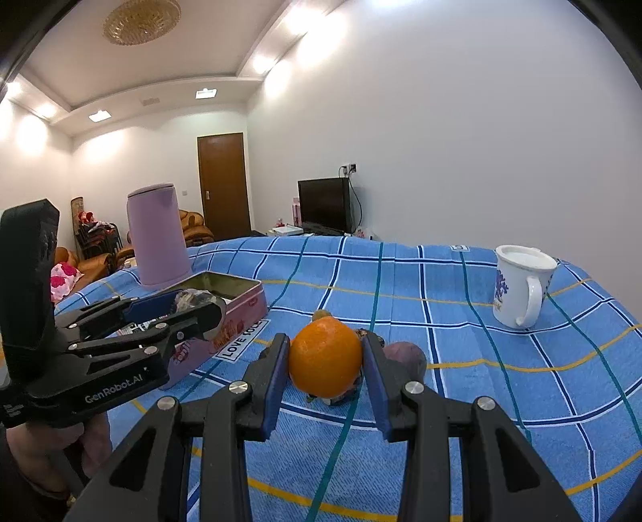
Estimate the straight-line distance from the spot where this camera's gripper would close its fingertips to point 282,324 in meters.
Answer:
0.202

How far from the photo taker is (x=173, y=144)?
3.239 m

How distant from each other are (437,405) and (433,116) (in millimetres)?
1542

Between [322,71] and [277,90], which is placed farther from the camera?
[277,90]

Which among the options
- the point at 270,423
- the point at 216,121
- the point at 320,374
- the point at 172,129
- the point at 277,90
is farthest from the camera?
the point at 216,121

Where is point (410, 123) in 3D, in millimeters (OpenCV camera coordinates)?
(536, -959, 1256)

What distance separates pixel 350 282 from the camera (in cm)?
42.0

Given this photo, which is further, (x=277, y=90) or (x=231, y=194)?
(x=231, y=194)

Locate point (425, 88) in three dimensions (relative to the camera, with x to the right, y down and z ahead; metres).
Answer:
(0.606, -1.127, 1.060)

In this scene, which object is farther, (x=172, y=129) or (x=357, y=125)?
(x=172, y=129)

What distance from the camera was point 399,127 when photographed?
133.8 cm

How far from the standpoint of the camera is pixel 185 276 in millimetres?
506

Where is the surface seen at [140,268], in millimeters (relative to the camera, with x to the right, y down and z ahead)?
(-424, -19, 452)

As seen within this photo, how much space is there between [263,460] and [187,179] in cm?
455.9

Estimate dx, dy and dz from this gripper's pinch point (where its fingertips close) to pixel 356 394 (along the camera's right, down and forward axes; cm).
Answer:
(2.8, 6.9, 7.4)

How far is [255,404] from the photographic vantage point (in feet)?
0.237

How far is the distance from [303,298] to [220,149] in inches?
175.37

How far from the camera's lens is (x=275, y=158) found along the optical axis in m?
3.015

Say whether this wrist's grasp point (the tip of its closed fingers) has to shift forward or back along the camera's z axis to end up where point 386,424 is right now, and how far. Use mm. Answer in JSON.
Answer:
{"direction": "back", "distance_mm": 62}

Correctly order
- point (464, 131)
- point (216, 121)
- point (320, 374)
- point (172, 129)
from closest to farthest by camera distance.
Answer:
point (320, 374) < point (464, 131) < point (172, 129) < point (216, 121)

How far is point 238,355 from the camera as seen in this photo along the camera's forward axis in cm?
26.2

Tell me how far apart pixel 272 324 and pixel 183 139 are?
4570 mm

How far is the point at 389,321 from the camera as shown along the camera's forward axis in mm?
311

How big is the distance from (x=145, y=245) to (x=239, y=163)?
425.4 centimetres

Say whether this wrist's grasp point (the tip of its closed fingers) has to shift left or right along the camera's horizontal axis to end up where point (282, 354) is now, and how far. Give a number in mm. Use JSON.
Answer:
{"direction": "left", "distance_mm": 19}

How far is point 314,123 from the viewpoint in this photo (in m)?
2.089

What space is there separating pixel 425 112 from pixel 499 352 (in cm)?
146.6
